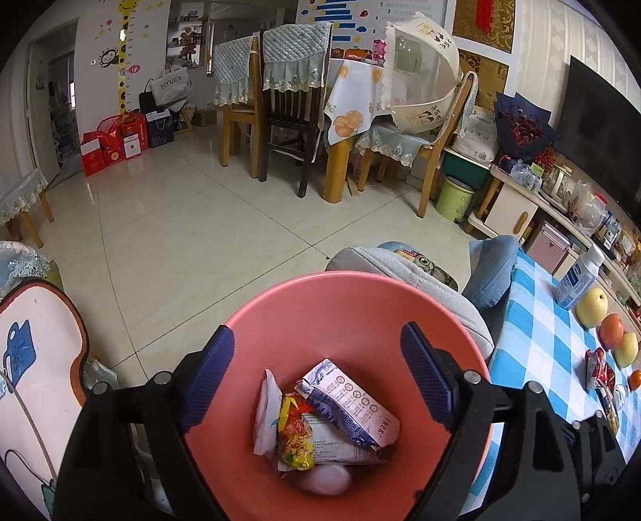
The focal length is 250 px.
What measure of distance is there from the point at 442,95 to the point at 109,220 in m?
1.925

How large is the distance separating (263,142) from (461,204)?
1255 millimetres

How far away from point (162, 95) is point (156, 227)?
202.1 centimetres

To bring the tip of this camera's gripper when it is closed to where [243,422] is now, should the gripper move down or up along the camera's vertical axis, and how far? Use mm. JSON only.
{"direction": "down", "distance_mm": 116}

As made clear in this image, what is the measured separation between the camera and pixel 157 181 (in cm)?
140.9

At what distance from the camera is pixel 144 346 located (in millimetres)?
601

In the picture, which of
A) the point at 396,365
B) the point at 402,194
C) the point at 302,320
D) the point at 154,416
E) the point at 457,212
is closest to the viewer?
the point at 154,416

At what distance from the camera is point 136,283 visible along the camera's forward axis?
30.30 inches

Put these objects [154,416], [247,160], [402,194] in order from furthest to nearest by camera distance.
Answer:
1. [247,160]
2. [402,194]
3. [154,416]

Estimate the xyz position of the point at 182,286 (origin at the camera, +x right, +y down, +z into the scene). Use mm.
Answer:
(-492, 90, 802)

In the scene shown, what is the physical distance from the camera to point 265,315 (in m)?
0.186

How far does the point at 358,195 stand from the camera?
1.434 m

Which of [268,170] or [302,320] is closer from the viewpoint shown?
[302,320]

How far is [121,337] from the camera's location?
597 millimetres

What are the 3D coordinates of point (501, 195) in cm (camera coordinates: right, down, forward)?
(101.3, -36.2, 103.1)

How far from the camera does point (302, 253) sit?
1.009 meters

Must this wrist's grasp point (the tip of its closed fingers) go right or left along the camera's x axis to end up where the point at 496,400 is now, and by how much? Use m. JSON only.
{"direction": "right", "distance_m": 0.060}

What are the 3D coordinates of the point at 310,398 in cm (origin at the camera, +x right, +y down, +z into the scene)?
(-0.8, 16.2, 25.9)

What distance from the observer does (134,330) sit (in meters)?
0.629

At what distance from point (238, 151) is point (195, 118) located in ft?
5.149

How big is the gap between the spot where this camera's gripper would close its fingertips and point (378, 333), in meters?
0.124

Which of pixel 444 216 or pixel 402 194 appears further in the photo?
pixel 402 194

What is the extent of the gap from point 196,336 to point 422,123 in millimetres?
1346

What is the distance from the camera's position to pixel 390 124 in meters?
1.164

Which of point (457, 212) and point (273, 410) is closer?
point (273, 410)

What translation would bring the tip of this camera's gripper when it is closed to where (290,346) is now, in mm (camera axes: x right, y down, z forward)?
(-26, 49, 102)

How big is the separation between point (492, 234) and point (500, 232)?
2.02 inches
